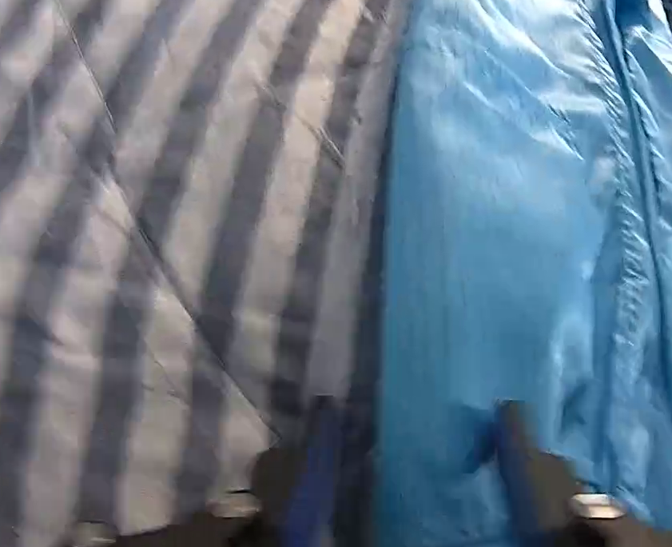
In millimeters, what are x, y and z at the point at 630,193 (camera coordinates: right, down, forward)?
(160, -46, 232)

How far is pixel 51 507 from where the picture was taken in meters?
0.082

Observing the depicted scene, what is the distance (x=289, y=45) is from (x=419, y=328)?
0.098 m

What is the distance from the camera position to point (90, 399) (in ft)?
0.314

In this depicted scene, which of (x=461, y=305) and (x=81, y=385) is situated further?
(x=461, y=305)

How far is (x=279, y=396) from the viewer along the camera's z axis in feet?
0.384

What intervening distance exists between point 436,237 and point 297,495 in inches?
3.12

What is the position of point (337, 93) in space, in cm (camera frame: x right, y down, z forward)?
(-0.1, -5.8, 15.1)

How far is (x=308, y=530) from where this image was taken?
7.8 cm

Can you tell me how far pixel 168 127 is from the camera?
0.395 ft

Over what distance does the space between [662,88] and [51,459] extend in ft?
1.352

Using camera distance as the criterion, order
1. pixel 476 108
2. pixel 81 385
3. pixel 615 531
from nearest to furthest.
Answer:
pixel 615 531 → pixel 81 385 → pixel 476 108

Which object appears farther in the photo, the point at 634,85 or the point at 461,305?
the point at 634,85

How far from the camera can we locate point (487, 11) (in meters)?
0.191

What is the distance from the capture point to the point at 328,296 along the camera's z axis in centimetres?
13.1

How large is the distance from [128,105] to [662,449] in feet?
0.883

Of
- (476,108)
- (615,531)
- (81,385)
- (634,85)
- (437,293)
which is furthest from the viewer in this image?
(634,85)

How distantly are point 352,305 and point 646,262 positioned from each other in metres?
0.187

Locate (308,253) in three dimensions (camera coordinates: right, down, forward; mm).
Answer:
(-7, -5, 132)

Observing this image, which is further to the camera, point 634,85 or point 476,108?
point 634,85

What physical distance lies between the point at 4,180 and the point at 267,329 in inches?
2.99

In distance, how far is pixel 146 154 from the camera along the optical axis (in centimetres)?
11.6

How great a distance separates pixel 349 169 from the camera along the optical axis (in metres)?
0.146
